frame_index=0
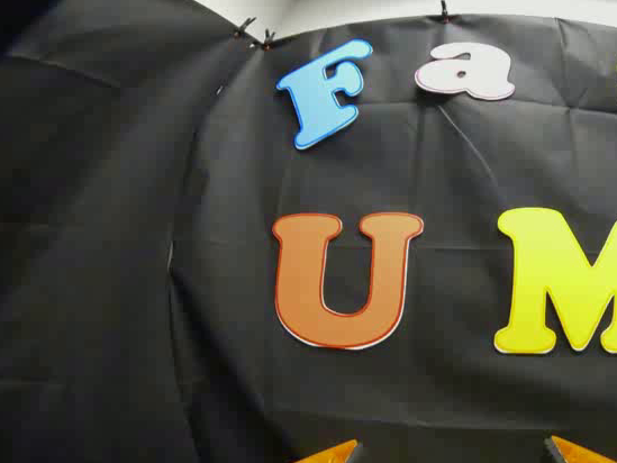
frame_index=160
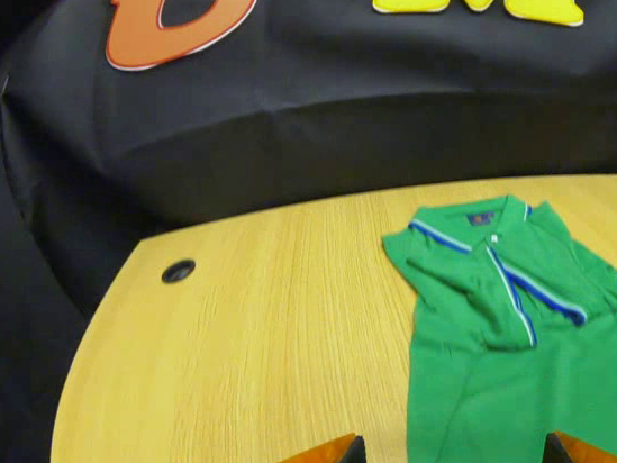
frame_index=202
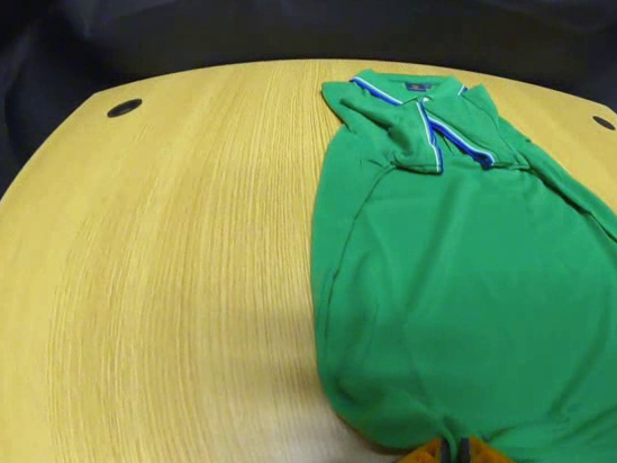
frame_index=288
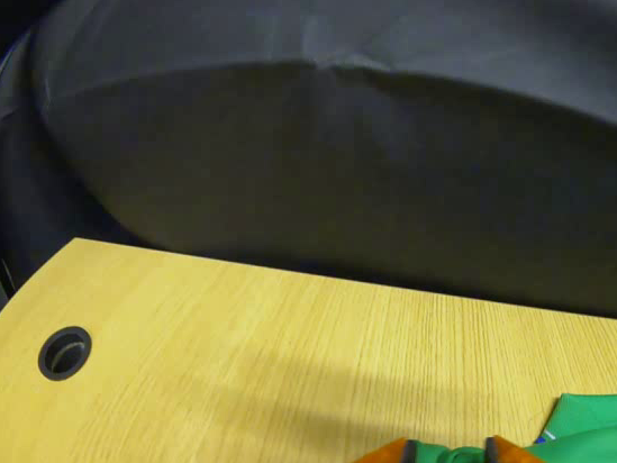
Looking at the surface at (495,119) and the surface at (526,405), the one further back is the surface at (495,119).
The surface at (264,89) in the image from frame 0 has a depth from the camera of 36.4 inches.
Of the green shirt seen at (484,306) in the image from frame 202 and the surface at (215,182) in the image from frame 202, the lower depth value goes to the green shirt seen at (484,306) in the image from frame 202.
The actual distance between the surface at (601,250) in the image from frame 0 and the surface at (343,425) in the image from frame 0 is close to 23.8 inches.
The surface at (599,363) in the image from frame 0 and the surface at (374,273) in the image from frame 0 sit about 17.5 inches from each other.
